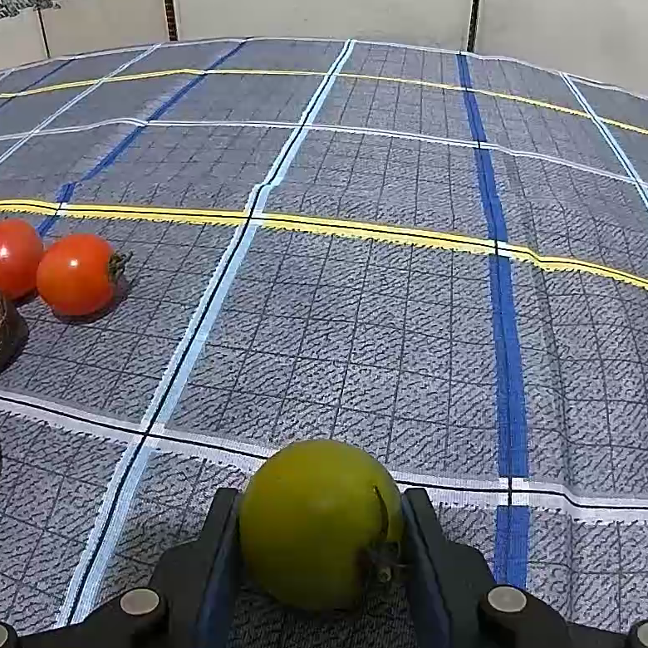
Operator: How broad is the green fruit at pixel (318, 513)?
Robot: About 33 mm.
